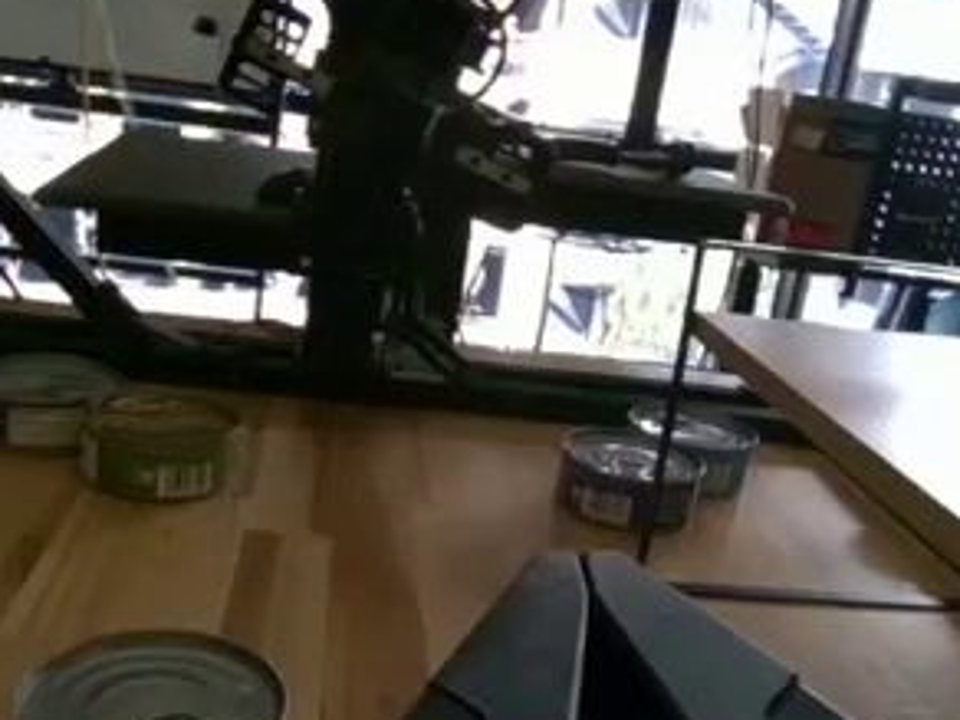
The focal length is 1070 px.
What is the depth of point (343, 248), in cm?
72.4
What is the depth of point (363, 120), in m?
0.566
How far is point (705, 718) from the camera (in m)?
0.070
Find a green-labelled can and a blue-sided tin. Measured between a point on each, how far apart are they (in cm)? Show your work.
Green-labelled can: at (159, 438), depth ≈ 55.3 cm
Blue-sided tin: at (152, 711), depth ≈ 33.9 cm
Offset in the image plane ≈ 10.4 cm
Depth offset = 55.3 − 33.9 = 21.4 cm
Distance = √(offset in the image plane² + depth offset²) = √(10.4² + 21.4²) = 23.8 cm
